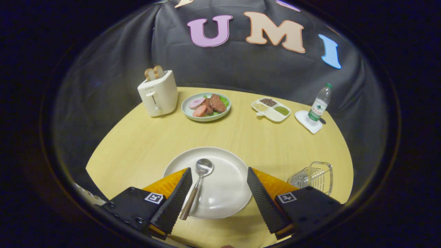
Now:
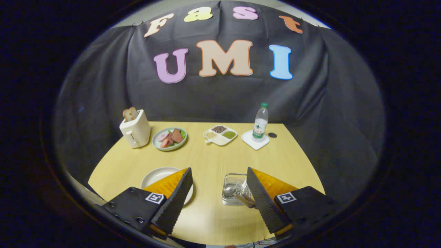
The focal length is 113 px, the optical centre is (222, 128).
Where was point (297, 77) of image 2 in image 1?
[344, 69]
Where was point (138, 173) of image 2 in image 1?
[158, 152]
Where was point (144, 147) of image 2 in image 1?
[169, 115]
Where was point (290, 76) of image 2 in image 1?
[339, 66]
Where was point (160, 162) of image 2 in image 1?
[192, 137]
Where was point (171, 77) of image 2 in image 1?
[208, 41]
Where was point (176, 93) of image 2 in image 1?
[215, 57]
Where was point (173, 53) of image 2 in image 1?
[214, 18]
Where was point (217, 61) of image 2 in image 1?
[268, 32]
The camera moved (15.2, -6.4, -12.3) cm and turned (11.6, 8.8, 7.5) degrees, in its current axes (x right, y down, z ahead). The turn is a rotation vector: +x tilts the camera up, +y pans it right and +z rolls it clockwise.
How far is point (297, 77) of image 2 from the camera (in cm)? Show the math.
Same point in image 1: (344, 69)
Lens distortion: too large to triangulate
Estimated depth ≈ 59.8 cm
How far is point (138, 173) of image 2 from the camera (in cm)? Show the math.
Same point in image 1: (158, 152)
Lens distortion: too large to triangulate
Estimated depth ≈ 37.2 cm
